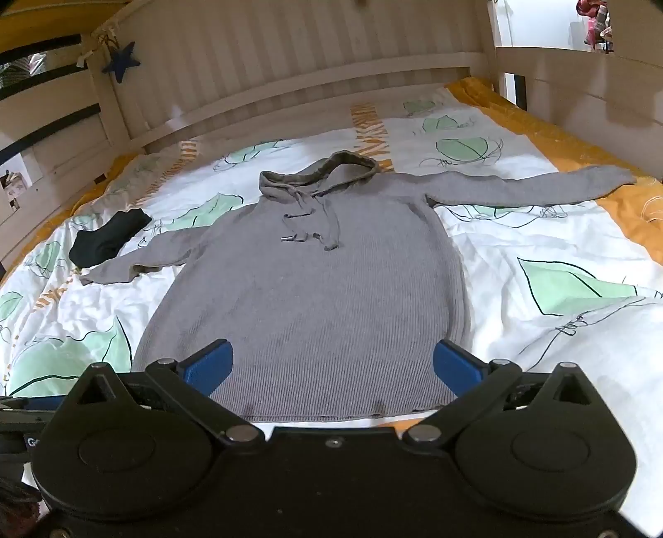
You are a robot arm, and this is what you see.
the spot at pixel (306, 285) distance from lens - 37.9 cm
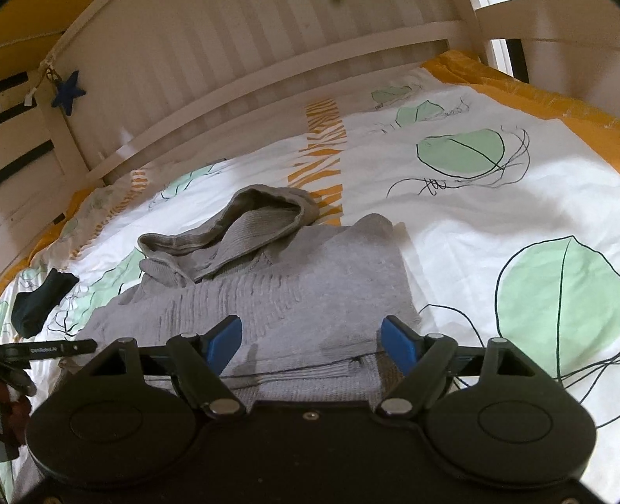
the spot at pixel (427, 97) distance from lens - 58.5 cm
